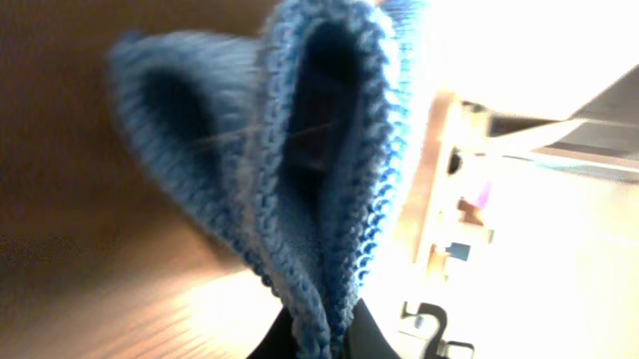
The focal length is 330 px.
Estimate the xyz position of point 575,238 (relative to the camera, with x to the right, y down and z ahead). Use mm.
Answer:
(2123, 491, 2684)

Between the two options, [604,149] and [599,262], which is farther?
[599,262]

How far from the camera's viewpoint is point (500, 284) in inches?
115.24

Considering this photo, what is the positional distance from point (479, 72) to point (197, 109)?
997 millimetres

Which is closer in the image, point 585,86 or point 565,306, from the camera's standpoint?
point 585,86

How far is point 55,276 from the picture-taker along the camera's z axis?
0.236 ft

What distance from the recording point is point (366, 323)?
0.07m

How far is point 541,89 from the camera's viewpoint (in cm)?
93.8

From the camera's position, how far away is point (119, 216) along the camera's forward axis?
0.08 meters

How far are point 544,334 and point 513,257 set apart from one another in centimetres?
71.4

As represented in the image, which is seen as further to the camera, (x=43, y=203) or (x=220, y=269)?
(x=220, y=269)

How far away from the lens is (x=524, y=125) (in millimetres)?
1331

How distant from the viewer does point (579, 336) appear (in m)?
2.73

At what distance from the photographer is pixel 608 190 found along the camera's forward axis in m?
2.56

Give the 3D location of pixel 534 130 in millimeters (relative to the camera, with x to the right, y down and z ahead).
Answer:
(795, -187, 1202)

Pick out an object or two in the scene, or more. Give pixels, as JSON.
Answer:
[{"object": "cloth", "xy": [300, 198]}]

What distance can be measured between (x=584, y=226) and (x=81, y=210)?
3426 millimetres

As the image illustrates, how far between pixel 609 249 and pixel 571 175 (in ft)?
2.19
